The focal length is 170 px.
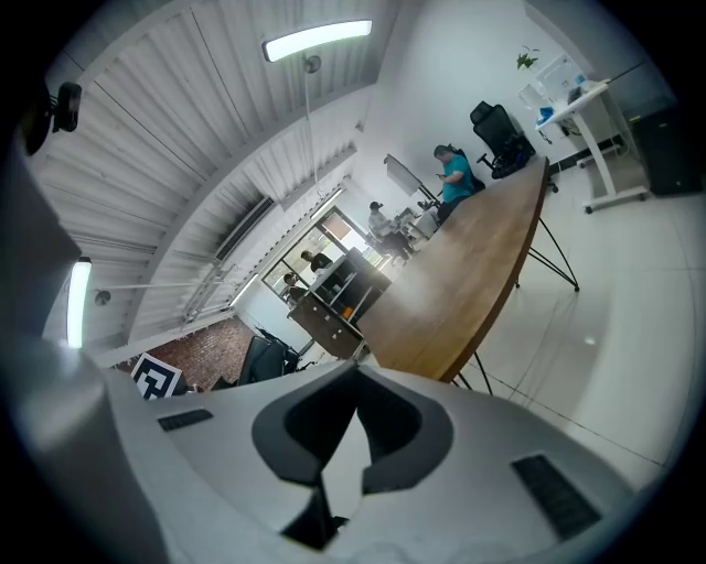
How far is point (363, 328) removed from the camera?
0.65m

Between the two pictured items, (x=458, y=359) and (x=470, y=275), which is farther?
(x=470, y=275)

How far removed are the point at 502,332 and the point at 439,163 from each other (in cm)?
255.4

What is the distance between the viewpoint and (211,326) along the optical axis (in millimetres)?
3087

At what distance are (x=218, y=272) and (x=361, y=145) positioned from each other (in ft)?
12.32

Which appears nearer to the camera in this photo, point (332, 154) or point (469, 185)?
point (469, 185)

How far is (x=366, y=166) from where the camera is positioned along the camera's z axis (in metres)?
3.42

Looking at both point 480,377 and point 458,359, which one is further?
point 480,377

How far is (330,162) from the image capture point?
307.3cm

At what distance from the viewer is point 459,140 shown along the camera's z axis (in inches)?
62.14

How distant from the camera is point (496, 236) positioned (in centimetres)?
35.7

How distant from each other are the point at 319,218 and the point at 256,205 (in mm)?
1802

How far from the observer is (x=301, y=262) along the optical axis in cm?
406.3

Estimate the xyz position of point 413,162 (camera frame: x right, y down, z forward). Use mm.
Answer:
(1007, -2051, 2459)

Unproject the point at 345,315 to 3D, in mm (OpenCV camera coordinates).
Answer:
(-110, 415, 1879)

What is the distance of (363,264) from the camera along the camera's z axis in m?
2.23

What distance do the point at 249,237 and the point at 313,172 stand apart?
1.81 metres

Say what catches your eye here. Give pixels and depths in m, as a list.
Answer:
- table [469, 282]: 0.339 m
